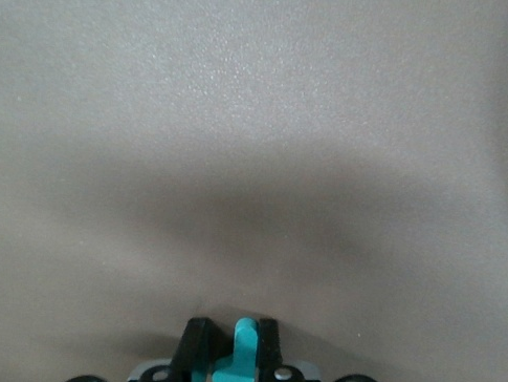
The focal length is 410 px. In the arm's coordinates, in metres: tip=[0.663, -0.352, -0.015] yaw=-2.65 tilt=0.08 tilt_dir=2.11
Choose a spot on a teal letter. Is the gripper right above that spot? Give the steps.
Teal letter: at (238, 355)
Where the gripper would land: (233, 342)
Offset right in the picture ≈ 0.003 m
Offset up in the picture ≈ 0.004 m
Picture right, in the arm's axes = (cos(yaw), sin(yaw)) = (cos(-2.65), sin(-2.65)) = (-0.882, -0.472)
Picture up, in the arm's axes = (-sin(yaw), cos(yaw)) = (0.472, -0.882)
Move = offset right · picture right + offset up · picture up = 0.003 · (-0.882, -0.472) + 0.004 · (0.472, -0.882) = (-0.001, -0.005) m
Goal = tip + move = (0.663, -0.352) + (-0.001, -0.005) = (0.662, -0.357) m
Distance to move = √((-0.001)² + (-0.005)²) = 0.005 m
Lined up (within 0.02 m)? 0.005 < 0.02, so yes
